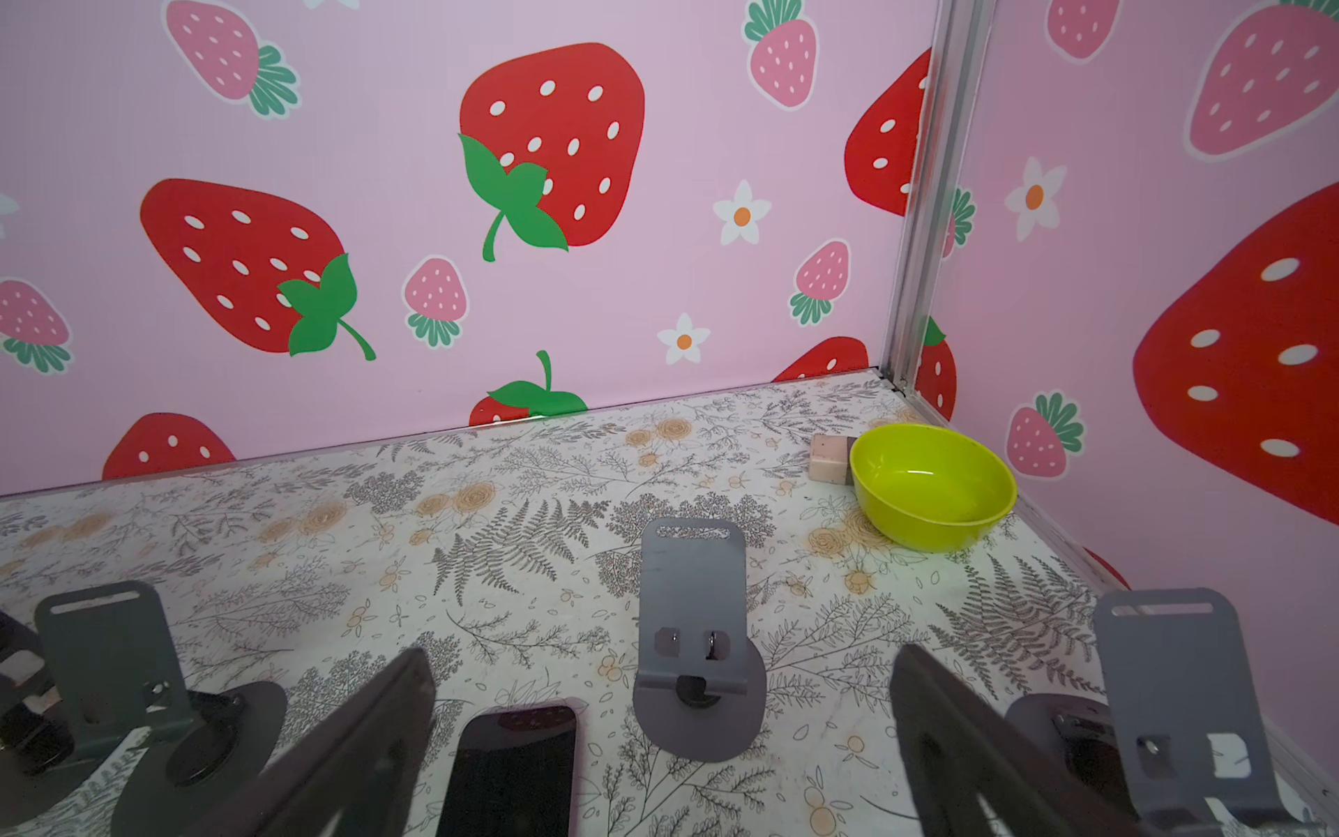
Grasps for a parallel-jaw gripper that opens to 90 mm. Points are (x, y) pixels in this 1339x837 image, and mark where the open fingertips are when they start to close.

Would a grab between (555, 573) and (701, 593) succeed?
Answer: No

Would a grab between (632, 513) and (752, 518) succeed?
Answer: No

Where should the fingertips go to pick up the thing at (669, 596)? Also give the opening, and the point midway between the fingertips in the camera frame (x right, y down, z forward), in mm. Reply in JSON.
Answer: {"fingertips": [[616, 580], [773, 605]], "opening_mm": 89, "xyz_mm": [17, 97, 263]}

